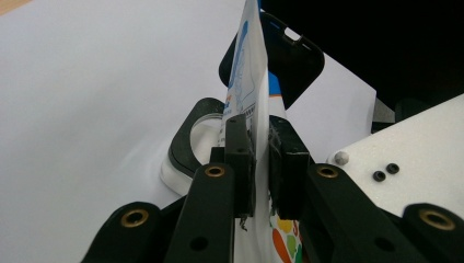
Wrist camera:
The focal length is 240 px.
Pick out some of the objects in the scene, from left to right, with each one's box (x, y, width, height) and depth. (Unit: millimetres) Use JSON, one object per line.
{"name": "black plastic part", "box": [82, 202, 84, 61], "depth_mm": 60}
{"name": "black plastic part", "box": [164, 163, 70, 100], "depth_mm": 60}
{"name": "black plastic part", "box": [169, 98, 55, 80], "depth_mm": 184}
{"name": "black plastic part", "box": [219, 13, 105, 97], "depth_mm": 190}
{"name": "black plastic part", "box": [224, 114, 31, 104], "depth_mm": 96}
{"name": "black plastic part", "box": [269, 116, 45, 104], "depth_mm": 90}
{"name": "black plastic part", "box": [300, 164, 128, 99], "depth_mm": 61}
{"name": "black plastic part", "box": [372, 171, 14, 11], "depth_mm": 92}
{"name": "black plastic part", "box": [386, 163, 13, 11], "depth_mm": 92}
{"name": "black plastic part", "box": [401, 204, 63, 59], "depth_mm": 62}

